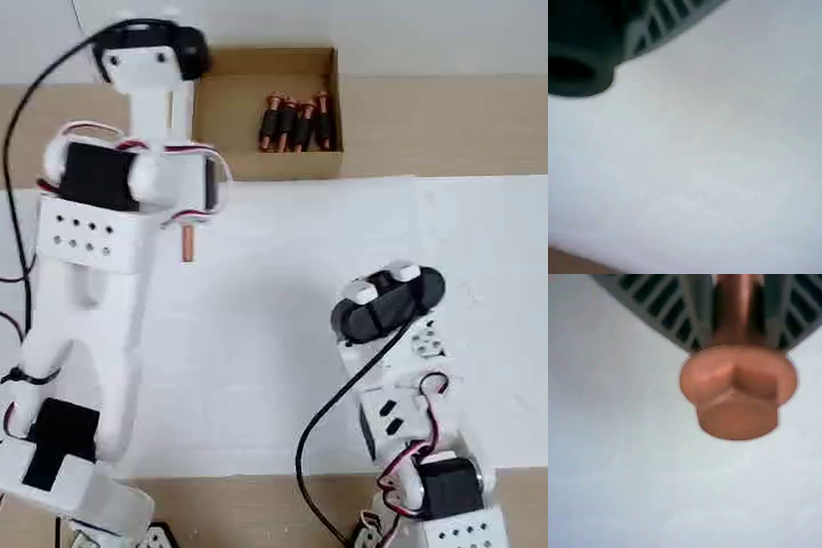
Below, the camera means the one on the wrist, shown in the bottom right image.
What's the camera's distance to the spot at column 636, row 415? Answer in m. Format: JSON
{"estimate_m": 0.29}
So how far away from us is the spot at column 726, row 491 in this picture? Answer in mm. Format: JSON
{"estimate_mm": 321}
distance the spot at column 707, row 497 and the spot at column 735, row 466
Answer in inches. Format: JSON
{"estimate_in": 2}
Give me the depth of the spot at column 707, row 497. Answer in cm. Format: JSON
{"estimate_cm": 32}
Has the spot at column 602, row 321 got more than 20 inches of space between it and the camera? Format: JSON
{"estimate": false}
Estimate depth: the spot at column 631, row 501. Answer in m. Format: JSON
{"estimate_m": 0.30}
